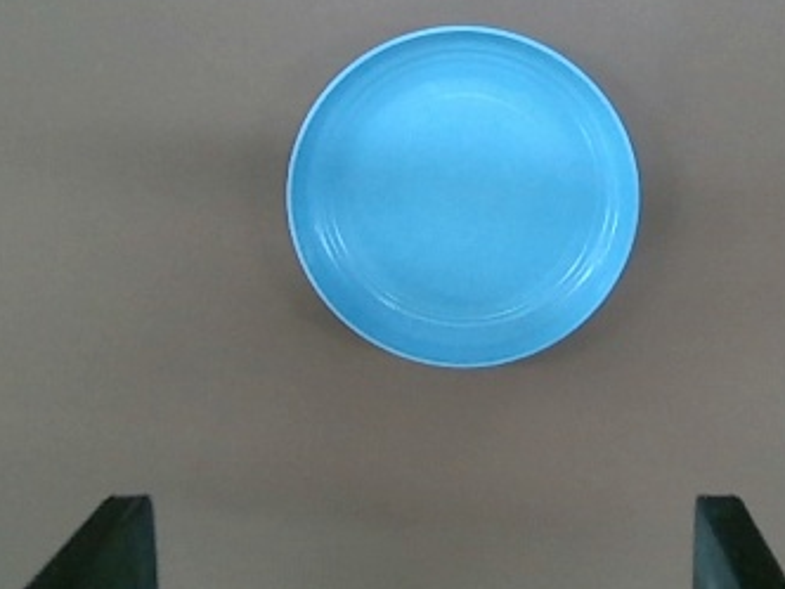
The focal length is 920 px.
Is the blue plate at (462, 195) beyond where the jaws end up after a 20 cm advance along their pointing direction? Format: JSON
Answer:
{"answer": true}
